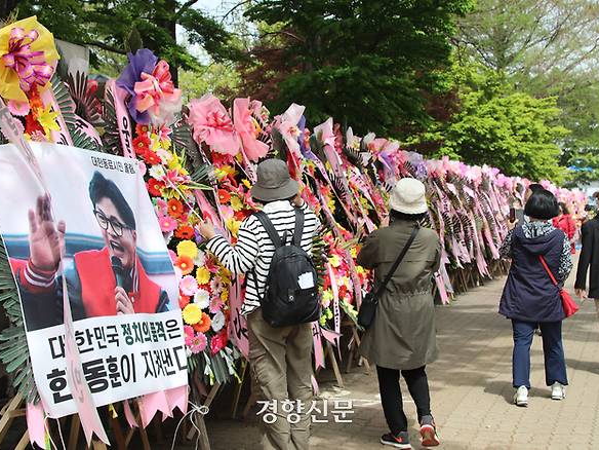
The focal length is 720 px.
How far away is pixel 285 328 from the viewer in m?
4.15

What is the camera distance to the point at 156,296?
400 centimetres

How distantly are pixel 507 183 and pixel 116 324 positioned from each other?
1488 cm

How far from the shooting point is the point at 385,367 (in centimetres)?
469

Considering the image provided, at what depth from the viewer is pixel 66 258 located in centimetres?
344

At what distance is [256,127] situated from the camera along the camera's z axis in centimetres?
542

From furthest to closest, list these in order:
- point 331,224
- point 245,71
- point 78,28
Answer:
1. point 245,71
2. point 78,28
3. point 331,224

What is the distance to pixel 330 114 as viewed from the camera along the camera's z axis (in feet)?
35.8

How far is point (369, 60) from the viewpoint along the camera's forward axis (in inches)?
403

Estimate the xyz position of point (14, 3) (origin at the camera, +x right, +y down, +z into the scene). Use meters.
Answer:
(-2.98, -2.31, 7.60)

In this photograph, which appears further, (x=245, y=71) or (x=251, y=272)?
(x=245, y=71)

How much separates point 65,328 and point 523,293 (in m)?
3.87

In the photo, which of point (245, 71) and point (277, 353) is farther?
point (245, 71)

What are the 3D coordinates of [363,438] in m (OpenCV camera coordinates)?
(0.45, 1.49, 5.06)

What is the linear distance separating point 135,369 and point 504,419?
10.1ft

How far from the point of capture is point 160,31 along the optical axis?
12.1m

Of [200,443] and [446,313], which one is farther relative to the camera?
[446,313]

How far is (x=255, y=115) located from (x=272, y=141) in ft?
0.78

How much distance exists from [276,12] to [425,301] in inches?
271

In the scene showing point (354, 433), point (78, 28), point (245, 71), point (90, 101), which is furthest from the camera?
point (245, 71)

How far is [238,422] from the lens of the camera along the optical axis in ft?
17.7

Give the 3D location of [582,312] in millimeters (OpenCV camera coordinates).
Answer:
(4347, 1349, 11096)

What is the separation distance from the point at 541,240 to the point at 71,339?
393cm
